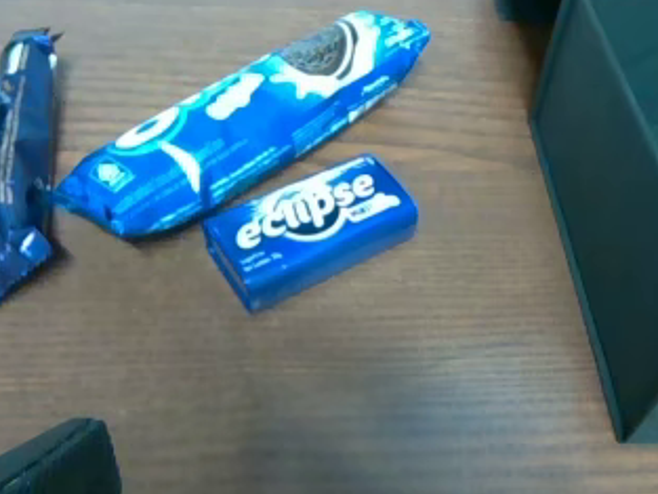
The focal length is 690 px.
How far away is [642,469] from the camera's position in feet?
0.743

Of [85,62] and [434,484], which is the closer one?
[434,484]

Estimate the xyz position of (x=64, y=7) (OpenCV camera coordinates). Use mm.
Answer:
(-147, -135, 400)

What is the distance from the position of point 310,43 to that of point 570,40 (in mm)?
119

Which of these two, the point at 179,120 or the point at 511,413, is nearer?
the point at 511,413

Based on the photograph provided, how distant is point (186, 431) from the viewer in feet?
0.780

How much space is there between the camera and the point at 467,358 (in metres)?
0.255

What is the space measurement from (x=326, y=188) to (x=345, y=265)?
32 mm

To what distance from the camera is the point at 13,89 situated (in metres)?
0.307

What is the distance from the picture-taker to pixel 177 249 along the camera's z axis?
0.944ft

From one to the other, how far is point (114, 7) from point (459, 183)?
22.8cm

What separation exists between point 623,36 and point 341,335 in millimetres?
192

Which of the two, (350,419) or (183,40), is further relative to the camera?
(183,40)

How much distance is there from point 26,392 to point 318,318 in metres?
0.102

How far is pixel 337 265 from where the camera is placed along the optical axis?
273 millimetres

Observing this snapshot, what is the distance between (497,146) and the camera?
13.12 inches

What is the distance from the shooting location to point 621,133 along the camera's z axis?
0.239m

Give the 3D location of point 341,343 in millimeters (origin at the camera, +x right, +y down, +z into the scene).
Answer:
(6, 36, 259)

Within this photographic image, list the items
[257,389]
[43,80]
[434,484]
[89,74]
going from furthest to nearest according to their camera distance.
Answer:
[89,74] > [43,80] > [257,389] > [434,484]

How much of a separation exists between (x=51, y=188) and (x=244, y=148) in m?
0.085

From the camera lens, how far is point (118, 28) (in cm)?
38.8

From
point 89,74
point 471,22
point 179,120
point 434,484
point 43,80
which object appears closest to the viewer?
point 434,484

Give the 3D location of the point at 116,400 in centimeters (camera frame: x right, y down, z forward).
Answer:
(-7.0, 5.2, 24.5)
